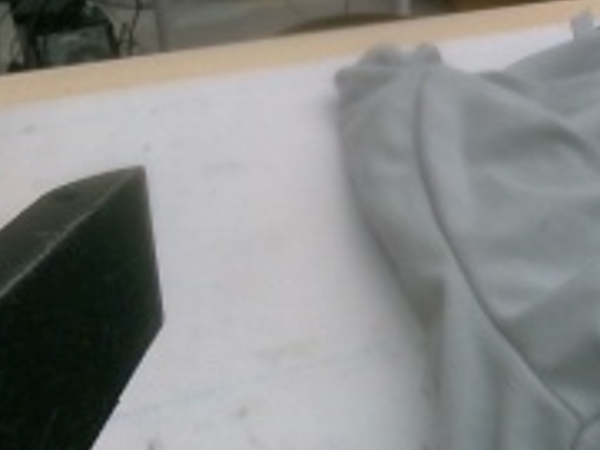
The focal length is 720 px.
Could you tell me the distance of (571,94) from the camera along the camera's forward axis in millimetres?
285

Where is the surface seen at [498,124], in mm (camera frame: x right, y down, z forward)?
(69, -35, 244)

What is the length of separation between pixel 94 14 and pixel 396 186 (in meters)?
1.37

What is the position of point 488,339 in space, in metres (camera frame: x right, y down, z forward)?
(0.046, 0.028, 0.171)

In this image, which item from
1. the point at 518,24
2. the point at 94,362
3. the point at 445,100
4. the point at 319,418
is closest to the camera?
the point at 94,362

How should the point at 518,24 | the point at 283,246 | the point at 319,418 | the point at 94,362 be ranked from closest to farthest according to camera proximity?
1. the point at 94,362
2. the point at 319,418
3. the point at 283,246
4. the point at 518,24

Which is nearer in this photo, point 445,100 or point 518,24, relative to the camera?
point 445,100

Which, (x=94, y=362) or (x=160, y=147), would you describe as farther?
(x=160, y=147)

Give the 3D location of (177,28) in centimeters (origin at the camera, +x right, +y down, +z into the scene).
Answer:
(-29.7, -48.7, 179.8)

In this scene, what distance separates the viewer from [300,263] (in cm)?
23.5

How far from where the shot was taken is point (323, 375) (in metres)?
0.20

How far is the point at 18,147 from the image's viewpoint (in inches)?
12.33

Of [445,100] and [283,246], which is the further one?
[445,100]

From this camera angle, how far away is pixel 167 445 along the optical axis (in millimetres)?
182

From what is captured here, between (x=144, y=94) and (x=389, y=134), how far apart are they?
140mm

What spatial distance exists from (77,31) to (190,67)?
1.13 meters

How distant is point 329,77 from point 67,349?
0.29 m

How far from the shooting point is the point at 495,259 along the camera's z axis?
194 millimetres

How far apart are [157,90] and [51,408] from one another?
29.2 centimetres

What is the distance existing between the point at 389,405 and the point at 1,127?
0.746 ft

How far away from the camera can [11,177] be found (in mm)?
295

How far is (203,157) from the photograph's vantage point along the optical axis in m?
0.30

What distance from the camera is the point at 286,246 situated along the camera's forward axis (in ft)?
0.80
